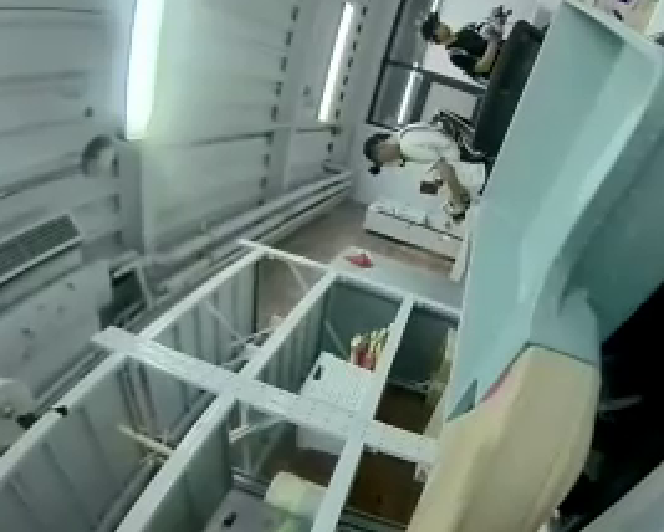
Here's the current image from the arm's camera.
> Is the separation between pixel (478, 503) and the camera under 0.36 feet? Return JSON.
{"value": true}
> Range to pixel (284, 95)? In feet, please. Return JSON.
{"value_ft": 12.0}
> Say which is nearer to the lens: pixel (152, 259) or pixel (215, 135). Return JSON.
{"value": "pixel (152, 259)"}
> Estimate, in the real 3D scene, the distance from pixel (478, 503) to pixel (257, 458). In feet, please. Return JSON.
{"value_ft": 5.0}
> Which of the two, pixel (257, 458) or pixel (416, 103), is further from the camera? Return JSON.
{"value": "pixel (416, 103)"}
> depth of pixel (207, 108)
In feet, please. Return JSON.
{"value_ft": 9.4}
